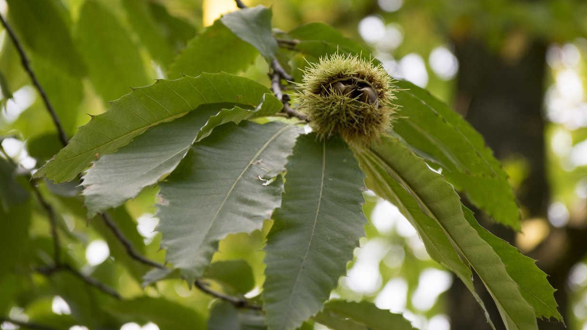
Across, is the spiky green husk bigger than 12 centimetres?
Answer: No
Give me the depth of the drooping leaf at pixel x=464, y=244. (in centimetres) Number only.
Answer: 54.1
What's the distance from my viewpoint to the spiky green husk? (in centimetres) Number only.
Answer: 60.9
